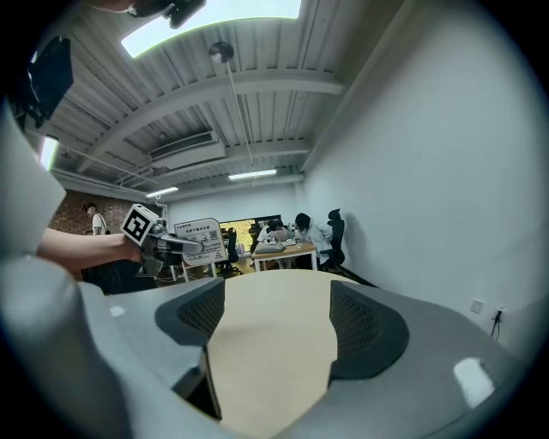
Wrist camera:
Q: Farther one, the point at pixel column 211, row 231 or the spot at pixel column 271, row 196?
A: the spot at pixel column 271, row 196
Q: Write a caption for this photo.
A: A fisheye gripper view over a pale surface, with people at a desk in the background.
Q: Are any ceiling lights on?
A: Yes, several are lit.
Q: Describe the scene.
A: A wide fisheye view shows a room with a ribbed ceiling, bright lights and a plain white wall on the right. Two grey gripper fingers with dark ridged pads reach over a pale surface in the foreground. Further back, people sit around a desk, and on the left a hand is near a device with a black-and-white square marker.
